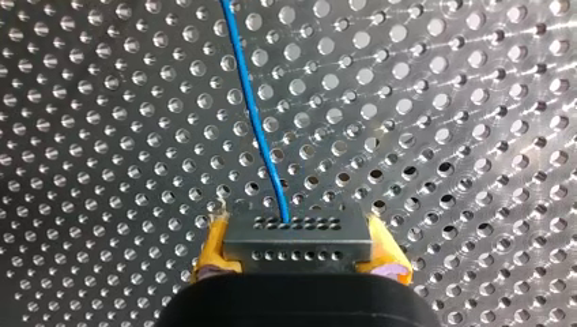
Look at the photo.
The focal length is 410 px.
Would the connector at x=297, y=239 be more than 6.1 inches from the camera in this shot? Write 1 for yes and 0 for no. 0
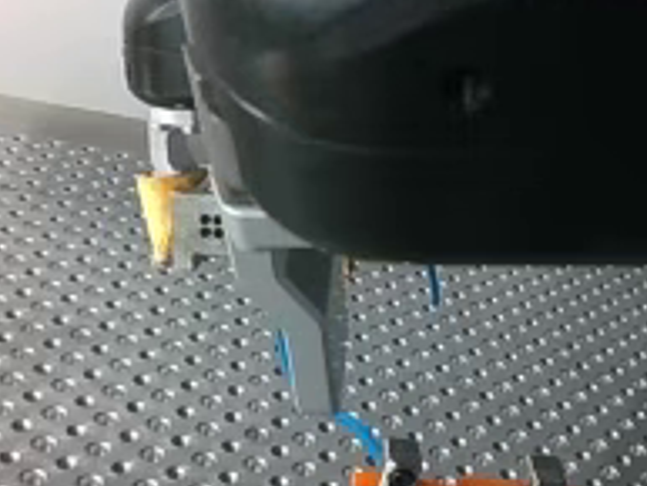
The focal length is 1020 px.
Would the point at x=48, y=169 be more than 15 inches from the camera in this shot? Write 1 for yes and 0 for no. 1
